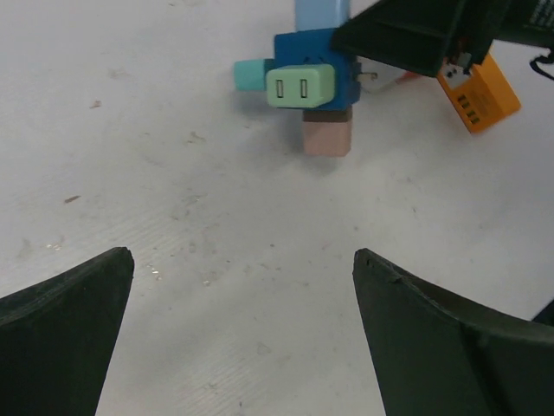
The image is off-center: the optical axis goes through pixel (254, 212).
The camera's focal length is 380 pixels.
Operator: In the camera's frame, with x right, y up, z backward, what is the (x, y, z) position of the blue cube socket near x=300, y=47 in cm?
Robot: (3.6, 12.9, -29.0)
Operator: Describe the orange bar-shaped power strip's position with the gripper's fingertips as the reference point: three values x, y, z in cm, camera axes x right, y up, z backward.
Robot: (26.6, 15.7, -28.0)
